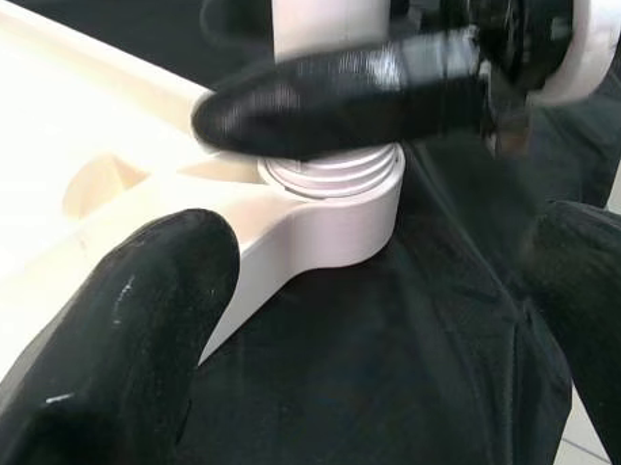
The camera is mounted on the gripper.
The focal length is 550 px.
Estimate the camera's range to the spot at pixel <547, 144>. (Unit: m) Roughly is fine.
About 0.26 m.

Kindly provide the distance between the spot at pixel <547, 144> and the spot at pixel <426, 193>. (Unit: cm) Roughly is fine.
About 8 cm.

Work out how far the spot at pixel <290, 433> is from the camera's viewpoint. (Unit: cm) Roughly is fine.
About 16 cm.

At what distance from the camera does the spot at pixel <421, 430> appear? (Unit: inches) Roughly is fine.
About 6 in.

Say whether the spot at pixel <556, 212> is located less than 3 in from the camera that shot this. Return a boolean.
False

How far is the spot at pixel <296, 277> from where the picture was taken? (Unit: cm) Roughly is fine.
About 20 cm.

